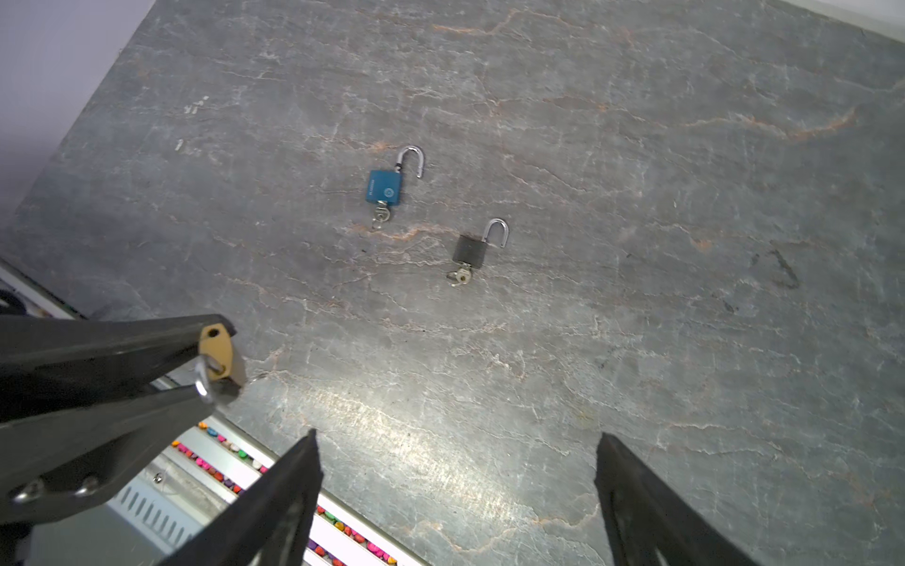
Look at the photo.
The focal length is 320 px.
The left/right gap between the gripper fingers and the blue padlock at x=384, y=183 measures 0.080 m left.
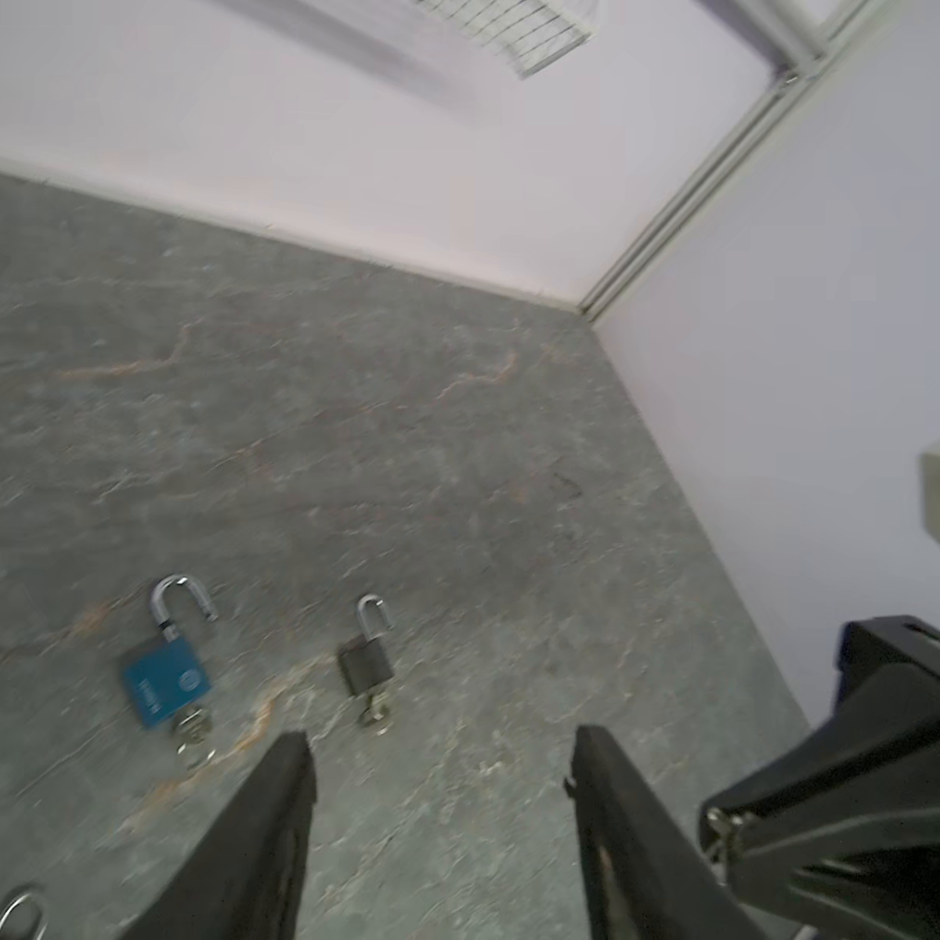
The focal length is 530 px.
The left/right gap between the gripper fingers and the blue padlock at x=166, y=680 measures 0.148 m left.
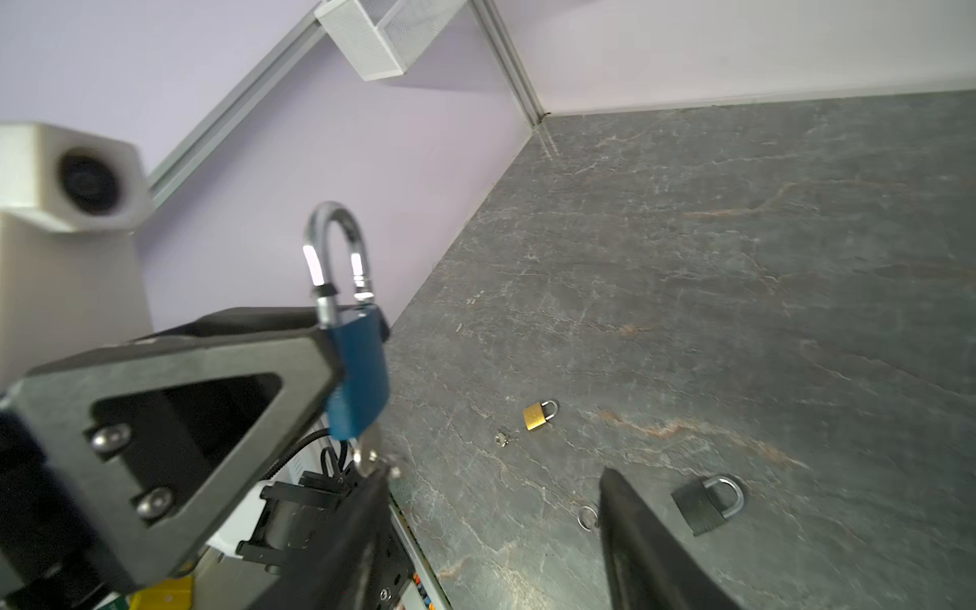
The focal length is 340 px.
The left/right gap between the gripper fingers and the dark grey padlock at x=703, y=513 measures 0.175 m right.
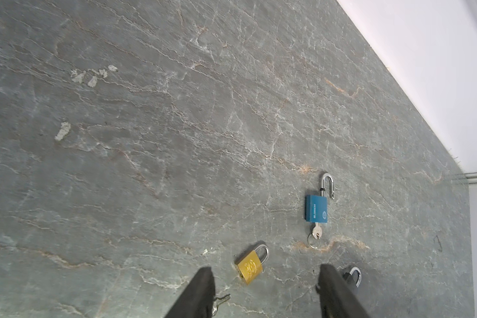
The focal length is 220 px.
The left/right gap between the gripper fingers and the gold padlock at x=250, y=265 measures 0.011 m left.
